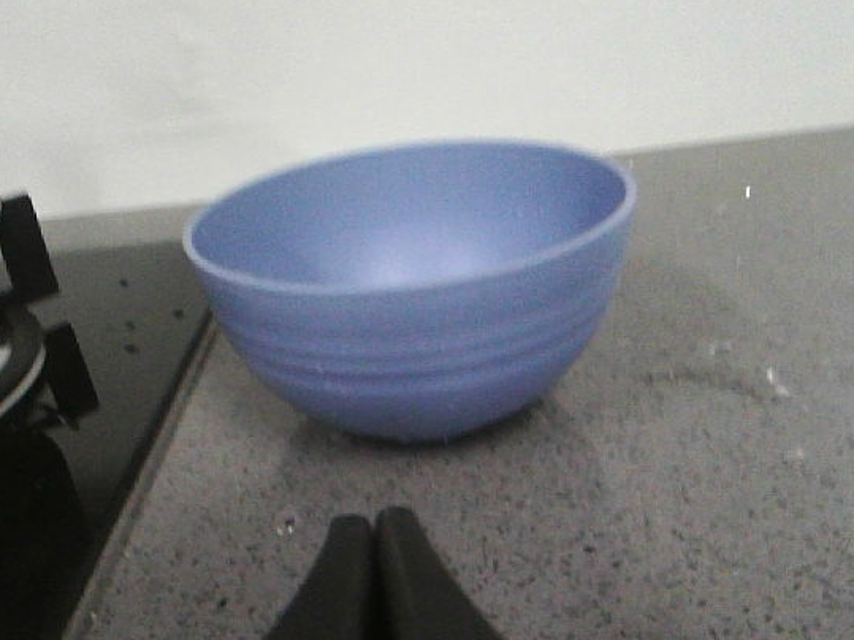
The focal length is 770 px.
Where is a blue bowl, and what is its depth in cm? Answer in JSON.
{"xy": [409, 290], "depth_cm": 19.5}
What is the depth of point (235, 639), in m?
0.201
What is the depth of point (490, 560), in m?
0.216
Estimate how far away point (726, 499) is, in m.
0.227
